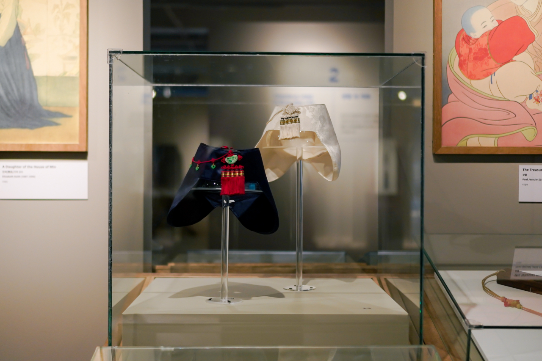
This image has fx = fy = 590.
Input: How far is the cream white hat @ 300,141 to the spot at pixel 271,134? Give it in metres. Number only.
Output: 0.09
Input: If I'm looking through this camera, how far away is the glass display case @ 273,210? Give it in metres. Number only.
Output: 1.48
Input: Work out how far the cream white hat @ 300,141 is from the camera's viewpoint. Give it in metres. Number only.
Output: 1.61
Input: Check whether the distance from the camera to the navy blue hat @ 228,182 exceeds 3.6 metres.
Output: No.
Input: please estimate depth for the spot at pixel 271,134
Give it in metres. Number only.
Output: 1.65
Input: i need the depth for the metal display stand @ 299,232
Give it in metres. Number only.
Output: 1.63
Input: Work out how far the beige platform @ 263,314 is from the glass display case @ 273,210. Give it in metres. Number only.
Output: 0.26
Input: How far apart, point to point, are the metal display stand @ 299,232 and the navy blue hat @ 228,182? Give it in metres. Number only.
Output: 0.29
